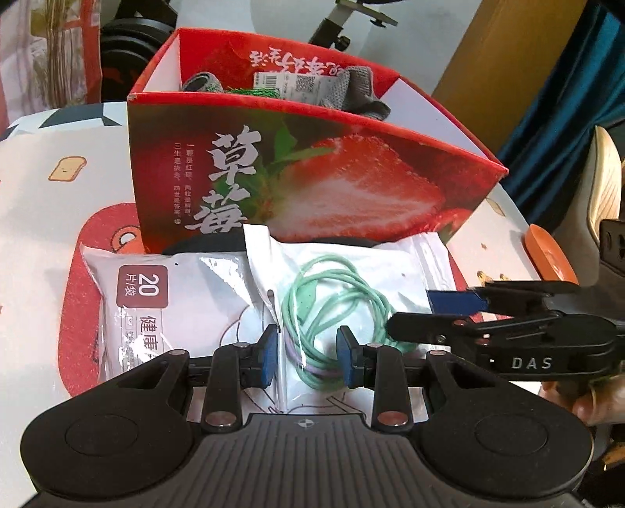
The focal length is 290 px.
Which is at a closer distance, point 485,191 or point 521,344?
point 521,344

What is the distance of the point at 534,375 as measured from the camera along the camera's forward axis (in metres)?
0.102

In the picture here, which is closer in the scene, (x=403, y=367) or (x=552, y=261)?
(x=403, y=367)

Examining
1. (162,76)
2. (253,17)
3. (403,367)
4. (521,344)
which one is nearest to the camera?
(403,367)

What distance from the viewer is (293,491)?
40 millimetres

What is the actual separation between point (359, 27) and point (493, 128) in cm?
67.1

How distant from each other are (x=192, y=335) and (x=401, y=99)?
374mm

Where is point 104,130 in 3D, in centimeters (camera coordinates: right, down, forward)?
(-25.6, -16.8, 27.5)

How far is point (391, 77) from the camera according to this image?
1.114 feet

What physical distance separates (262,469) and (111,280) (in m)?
0.144

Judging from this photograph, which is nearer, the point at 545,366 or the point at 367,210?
the point at 545,366

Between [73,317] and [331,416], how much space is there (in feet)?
0.635

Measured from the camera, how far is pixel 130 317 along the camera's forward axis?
0.441 ft

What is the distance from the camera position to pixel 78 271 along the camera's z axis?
0.570 ft

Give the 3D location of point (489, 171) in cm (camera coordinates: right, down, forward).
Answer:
(16.3, -8.3, 21.4)

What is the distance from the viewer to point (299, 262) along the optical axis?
181mm

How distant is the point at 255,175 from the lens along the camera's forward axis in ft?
0.551

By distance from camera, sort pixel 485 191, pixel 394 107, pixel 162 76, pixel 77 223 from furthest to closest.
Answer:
pixel 394 107 > pixel 485 191 > pixel 77 223 > pixel 162 76

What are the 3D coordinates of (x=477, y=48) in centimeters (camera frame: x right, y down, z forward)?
(41.2, -51.9, 46.8)

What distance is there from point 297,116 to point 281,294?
0.326ft

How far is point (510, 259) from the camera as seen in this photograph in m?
0.369

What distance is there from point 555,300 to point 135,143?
0.283m

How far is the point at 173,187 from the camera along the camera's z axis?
0.157 metres
